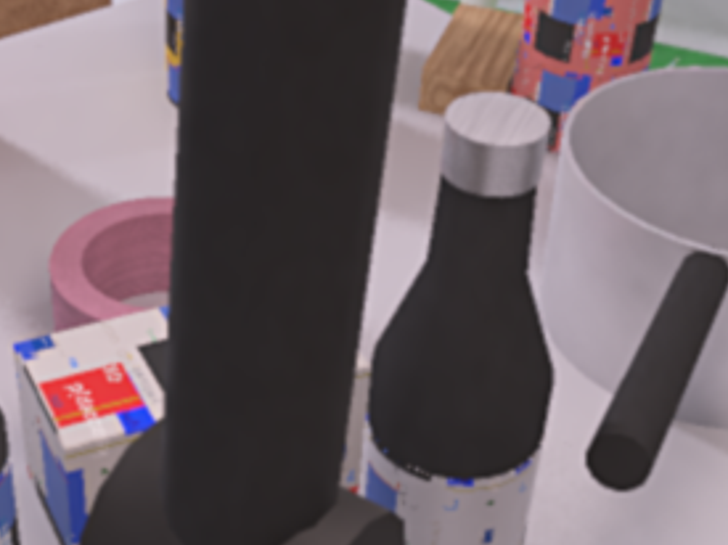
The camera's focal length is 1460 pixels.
- Give me the range from the camera to the spot at column 673, row 292.
- around 58.4 centimeters
- Checking: how far is the spot at column 536, row 538 from my camera right now?
- around 60.9 centimeters
- Which is closer: the block at column 469, row 56, the spot at column 234, row 104?
- the spot at column 234, row 104
- In this picture, how far from the camera is the spot at column 91, row 242?
- around 67.9 centimeters
- Along the viewing direction, how far away is the spot at column 533, row 398?
- around 46.2 centimeters
